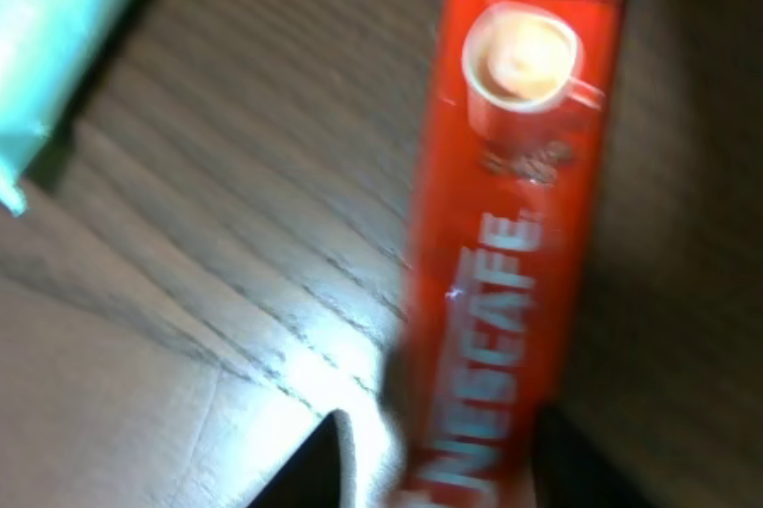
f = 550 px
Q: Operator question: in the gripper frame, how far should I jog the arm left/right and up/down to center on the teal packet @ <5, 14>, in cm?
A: Move 7.1 centimeters to the left and 6.9 centimeters up.
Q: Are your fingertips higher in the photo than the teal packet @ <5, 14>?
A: No.
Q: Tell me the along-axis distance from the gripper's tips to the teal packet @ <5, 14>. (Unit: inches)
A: 1.1 inches.
